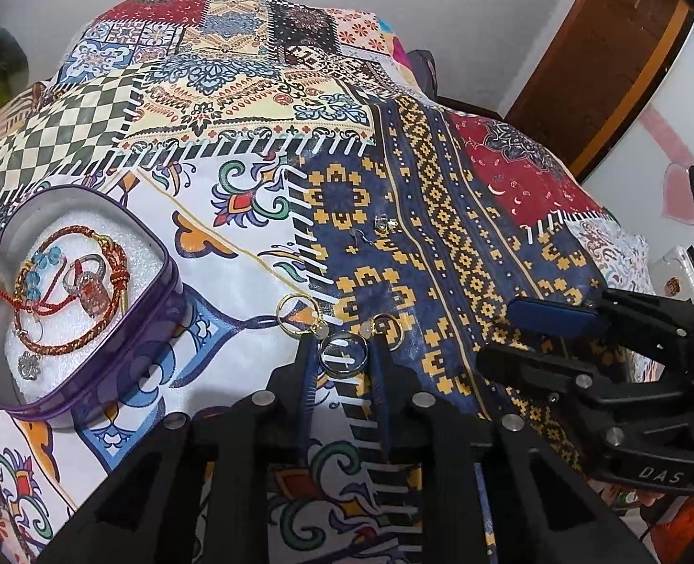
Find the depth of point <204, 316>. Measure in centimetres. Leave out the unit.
11.5
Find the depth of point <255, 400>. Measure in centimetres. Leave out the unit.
7.8
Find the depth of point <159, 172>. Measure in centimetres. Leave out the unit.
13.7
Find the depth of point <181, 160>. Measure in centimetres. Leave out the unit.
14.2
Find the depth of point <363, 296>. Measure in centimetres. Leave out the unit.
14.1
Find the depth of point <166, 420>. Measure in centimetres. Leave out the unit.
6.6
